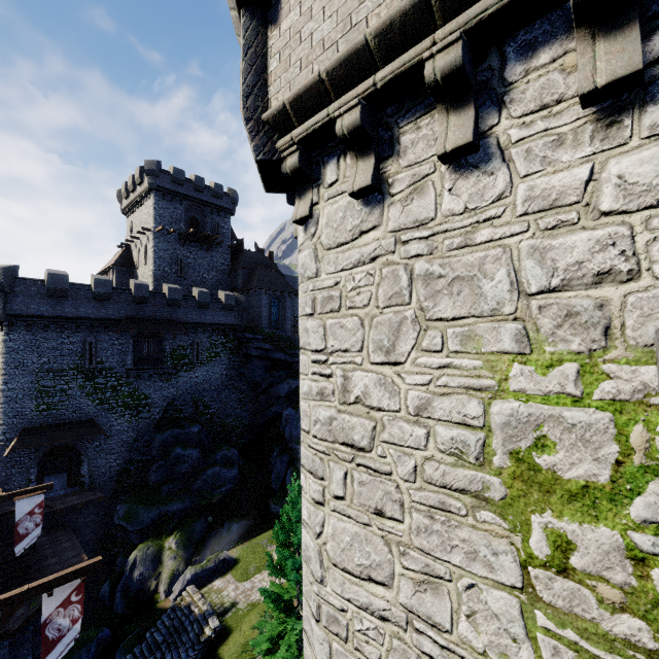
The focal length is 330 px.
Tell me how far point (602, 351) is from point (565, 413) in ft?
1.60

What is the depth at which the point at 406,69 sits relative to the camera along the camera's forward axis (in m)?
2.97

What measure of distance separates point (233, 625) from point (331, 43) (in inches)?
967

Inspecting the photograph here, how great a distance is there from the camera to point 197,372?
34688mm

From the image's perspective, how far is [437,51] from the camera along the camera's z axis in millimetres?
2701

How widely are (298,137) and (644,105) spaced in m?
3.12

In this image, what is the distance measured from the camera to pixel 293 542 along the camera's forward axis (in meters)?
13.7

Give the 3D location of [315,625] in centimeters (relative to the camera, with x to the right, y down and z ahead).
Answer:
(-17, 352, 391)

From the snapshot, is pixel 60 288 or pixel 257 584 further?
pixel 60 288

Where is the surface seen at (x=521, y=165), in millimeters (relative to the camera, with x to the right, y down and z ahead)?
(1493, -1277, 2562)

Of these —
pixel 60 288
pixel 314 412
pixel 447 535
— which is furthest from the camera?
pixel 60 288

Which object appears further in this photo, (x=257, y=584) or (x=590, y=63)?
(x=257, y=584)

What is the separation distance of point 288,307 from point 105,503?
27.5m

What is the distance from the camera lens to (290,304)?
145 feet

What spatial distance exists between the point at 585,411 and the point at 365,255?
233cm

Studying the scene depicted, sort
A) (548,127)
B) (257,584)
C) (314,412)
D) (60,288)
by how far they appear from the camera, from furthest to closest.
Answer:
1. (60,288)
2. (257,584)
3. (314,412)
4. (548,127)

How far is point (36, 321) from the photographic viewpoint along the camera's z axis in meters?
25.6

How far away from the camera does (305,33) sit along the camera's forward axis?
376 centimetres

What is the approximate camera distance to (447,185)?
2.96m

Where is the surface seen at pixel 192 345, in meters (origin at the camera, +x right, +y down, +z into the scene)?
(-14.37, 1.67, 34.44)

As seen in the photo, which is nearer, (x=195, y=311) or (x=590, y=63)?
(x=590, y=63)

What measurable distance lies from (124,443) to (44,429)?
5933mm

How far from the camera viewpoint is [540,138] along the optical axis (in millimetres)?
2482
